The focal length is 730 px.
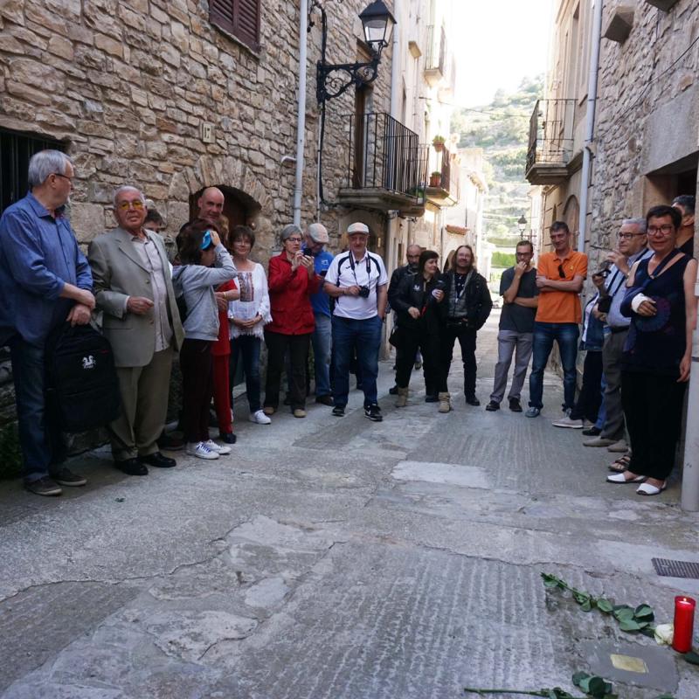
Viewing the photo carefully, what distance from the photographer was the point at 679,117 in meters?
5.60

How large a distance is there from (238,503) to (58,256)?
1.65m

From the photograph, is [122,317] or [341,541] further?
[122,317]

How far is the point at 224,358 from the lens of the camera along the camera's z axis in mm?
5215

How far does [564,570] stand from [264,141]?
19.4ft

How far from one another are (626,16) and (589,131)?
205cm

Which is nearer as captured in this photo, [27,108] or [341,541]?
[341,541]

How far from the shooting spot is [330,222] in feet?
32.9

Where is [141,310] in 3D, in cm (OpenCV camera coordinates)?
(-123, -23, 429)

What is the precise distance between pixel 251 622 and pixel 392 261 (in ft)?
37.9

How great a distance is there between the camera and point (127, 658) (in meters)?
2.37

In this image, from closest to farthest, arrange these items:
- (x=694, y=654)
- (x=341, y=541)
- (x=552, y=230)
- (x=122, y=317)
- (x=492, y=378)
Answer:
1. (x=694, y=654)
2. (x=341, y=541)
3. (x=122, y=317)
4. (x=552, y=230)
5. (x=492, y=378)

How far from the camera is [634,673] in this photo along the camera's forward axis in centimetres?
239

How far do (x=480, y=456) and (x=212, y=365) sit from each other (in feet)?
6.73

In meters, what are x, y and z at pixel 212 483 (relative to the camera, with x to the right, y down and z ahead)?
(-0.81, 0.80, 4.32)

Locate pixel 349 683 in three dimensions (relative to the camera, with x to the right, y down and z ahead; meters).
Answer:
(0.00, 1.04, 2.27)

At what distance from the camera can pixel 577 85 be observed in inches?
433

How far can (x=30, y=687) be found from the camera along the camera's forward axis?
7.19 ft

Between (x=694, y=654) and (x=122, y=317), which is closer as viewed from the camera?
(x=694, y=654)

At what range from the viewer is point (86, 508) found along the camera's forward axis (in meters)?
3.78

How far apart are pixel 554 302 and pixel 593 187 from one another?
305cm

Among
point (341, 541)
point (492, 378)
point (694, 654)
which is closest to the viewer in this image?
point (694, 654)

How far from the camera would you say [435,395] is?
772 cm
